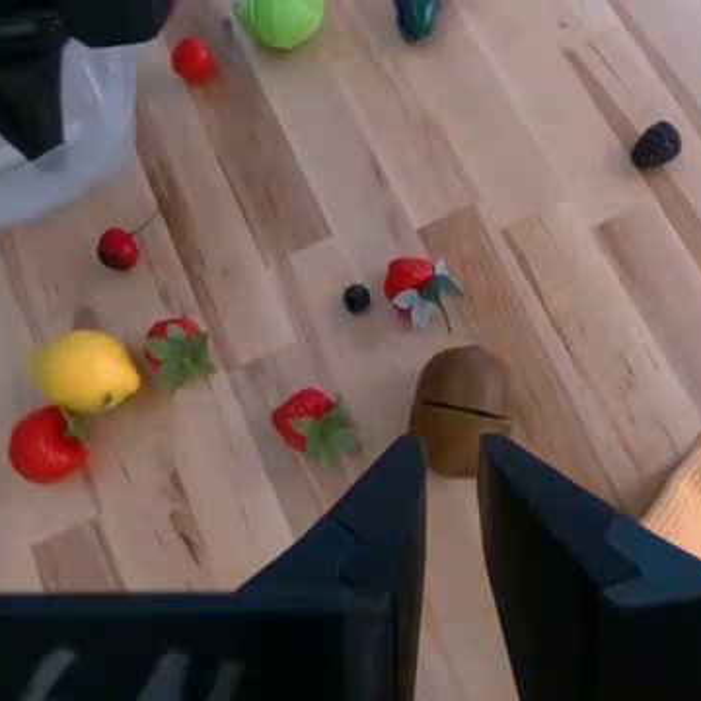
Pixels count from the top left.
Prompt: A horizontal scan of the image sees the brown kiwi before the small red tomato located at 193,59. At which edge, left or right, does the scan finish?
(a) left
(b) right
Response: a

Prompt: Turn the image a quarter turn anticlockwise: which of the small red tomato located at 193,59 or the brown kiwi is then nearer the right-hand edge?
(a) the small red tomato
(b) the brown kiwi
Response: b

